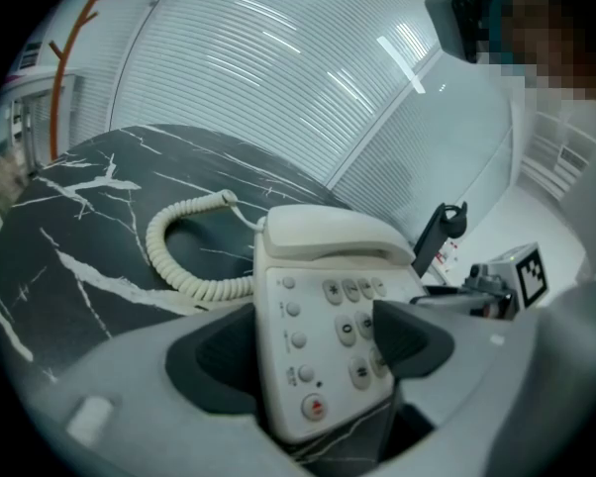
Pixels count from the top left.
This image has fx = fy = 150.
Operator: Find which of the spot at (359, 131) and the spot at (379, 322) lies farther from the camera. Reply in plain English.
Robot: The more distant is the spot at (359, 131).
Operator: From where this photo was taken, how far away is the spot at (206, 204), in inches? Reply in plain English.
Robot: I'd say 5.8 inches.
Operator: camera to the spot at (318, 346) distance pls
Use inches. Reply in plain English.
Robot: Close to 2.9 inches.
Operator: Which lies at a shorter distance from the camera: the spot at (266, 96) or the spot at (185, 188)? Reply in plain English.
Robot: That would be the spot at (185, 188).
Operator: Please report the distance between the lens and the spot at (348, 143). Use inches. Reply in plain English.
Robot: Around 20.7 inches.
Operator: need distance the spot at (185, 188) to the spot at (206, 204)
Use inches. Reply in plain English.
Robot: I'd say 2.9 inches.
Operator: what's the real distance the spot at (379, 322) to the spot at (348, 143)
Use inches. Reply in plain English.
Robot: Around 25.6 inches.
